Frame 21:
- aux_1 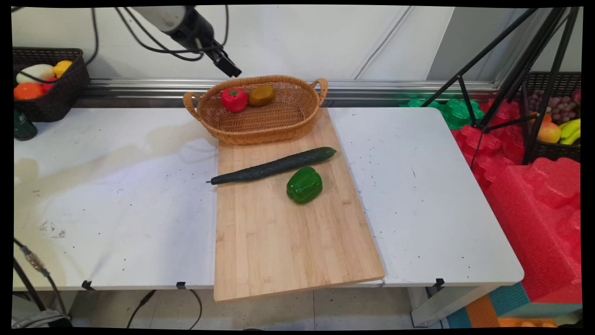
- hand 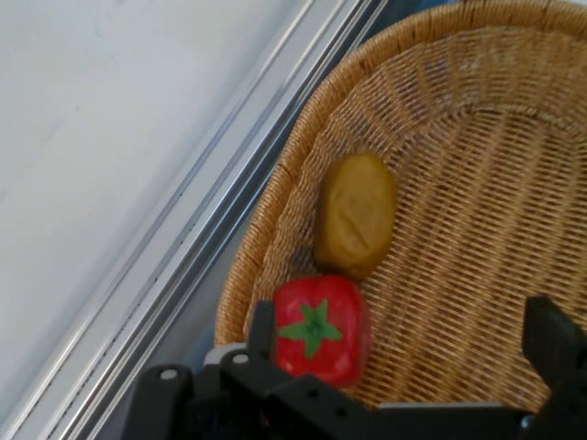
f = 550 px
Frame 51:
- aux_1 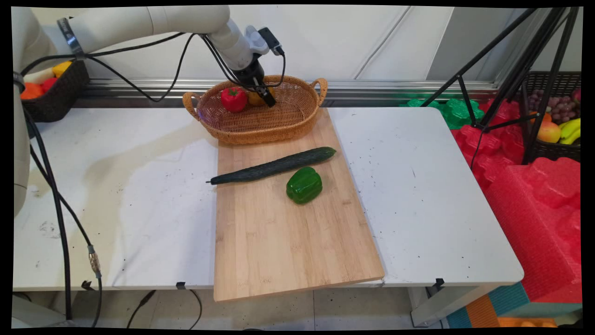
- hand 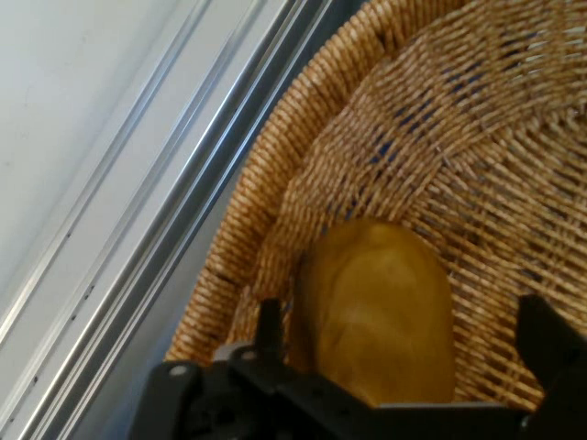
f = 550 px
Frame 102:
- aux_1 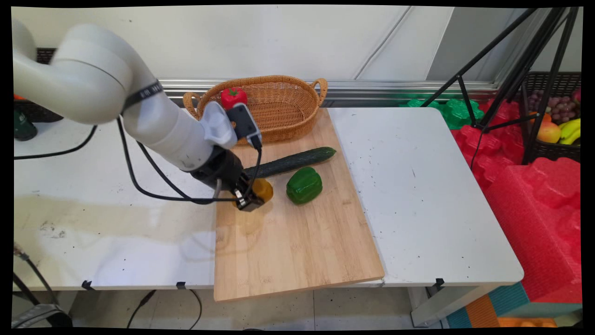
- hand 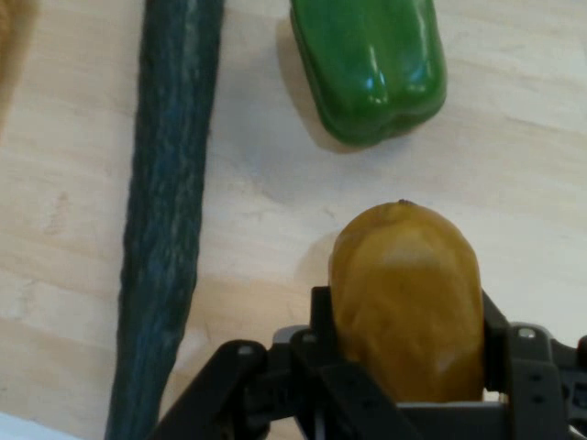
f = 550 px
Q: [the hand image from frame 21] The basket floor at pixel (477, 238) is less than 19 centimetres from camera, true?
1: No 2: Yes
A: 1
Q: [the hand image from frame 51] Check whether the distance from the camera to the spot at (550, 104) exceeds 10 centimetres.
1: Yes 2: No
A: 1
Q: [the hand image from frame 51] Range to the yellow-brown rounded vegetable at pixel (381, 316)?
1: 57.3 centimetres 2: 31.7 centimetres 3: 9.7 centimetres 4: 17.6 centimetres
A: 4
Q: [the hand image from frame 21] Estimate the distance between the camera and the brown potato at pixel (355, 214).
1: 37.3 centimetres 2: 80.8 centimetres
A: 1
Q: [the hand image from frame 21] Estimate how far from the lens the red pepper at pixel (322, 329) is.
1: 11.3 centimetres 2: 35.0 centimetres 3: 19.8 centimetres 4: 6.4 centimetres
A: 2
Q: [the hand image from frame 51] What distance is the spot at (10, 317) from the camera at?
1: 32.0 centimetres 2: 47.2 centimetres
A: 1
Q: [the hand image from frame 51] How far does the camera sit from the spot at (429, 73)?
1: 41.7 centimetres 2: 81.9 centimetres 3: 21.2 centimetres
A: 3
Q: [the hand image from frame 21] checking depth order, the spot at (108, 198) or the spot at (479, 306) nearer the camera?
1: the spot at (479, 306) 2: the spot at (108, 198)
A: 1
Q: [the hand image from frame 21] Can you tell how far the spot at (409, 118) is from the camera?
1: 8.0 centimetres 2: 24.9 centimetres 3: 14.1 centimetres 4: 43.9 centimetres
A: 4
